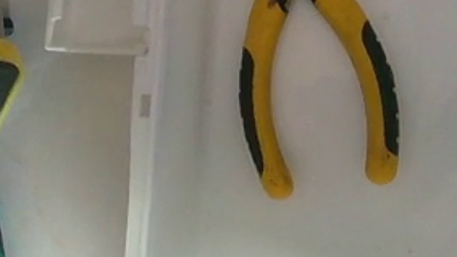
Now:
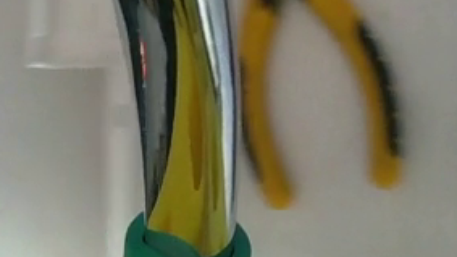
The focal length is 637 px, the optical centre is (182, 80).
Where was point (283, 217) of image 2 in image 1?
[281, 207]
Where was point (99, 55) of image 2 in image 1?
[117, 41]
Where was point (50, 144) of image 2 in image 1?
[51, 126]
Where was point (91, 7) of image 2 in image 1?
out of view
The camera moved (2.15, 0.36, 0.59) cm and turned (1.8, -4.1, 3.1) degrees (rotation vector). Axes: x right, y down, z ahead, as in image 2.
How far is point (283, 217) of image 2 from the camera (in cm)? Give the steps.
Same point in image 1: (281, 207)
Lens distortion: small
Without the rotation = (281, 207) rotated by (-1.8, 4.1, -3.1) degrees = (337, 223)
Parallax in x = 337 − 283 = 54 px
Pixels from centre = 337 − 182 = 155 px
Depth = (focal length × move right − pixels from centre × move ahead) / parallax = (637 × 2.15 − 155 × 0.59) / 54 = (1369.55 − 91.45) / 54 = 1278.1 / 54 = 23.7 cm
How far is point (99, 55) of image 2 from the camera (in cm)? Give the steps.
Same point in image 1: (117, 41)
Lens distortion: small
Without the rotation = (117, 41) rotated by (-1.8, 4.1, -3.1) degrees = (161, 64)
Parallax in x = 161 − 99 = 62 px
Pixels from centre = 161 − 182 = -21 px
Depth = (focal length × move right − pixels from centre × move ahead) / parallax = (637 × 2.15 − (-21) × 0.59) / 62 = (1369.55 − (-12.39)) / 62 = 1381.94 / 62 = 22.3 cm
